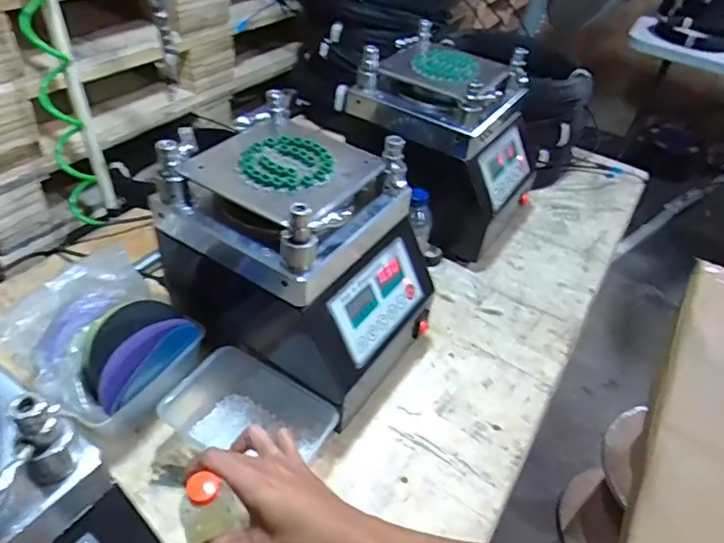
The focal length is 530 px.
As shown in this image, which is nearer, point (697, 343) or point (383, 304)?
point (383, 304)

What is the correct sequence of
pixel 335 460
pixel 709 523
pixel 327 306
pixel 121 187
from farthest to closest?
pixel 121 187 → pixel 709 523 → pixel 335 460 → pixel 327 306

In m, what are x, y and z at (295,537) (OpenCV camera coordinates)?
(-0.055, 0.219, 0.439)

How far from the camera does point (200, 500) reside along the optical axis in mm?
445

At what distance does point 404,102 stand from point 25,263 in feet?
2.348

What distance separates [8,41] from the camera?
0.779m

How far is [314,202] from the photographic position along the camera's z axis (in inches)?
22.61

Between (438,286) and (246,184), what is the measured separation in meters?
0.418

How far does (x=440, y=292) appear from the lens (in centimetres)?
87.4

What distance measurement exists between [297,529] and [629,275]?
86.92 inches

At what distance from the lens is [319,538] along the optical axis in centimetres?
43.6

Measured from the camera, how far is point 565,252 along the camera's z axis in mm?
992

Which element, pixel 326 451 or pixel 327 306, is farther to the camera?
pixel 326 451

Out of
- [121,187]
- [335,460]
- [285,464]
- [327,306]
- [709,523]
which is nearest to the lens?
[285,464]

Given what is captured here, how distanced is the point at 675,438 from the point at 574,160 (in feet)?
1.952

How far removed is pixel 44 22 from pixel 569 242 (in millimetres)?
944

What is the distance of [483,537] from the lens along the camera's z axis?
590 mm

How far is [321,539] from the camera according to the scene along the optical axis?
436mm

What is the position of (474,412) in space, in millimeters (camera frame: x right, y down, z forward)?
(149, 186, 704)

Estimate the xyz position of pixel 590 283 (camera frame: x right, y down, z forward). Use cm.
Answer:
(39.4, 2.0, 91.8)

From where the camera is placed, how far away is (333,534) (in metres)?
0.436

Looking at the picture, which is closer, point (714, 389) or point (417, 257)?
point (417, 257)

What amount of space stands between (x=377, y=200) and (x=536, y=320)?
1.229ft
